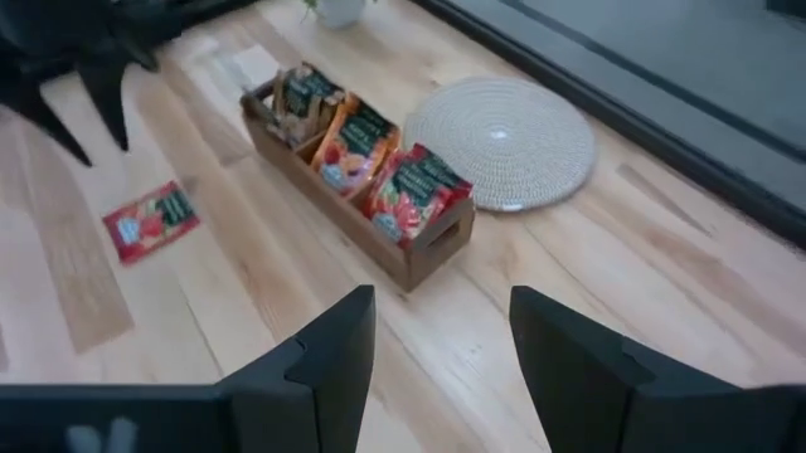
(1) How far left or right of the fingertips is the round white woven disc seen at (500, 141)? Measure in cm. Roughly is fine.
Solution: right by 9
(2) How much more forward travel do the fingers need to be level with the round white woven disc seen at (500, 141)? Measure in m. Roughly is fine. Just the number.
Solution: 0.34
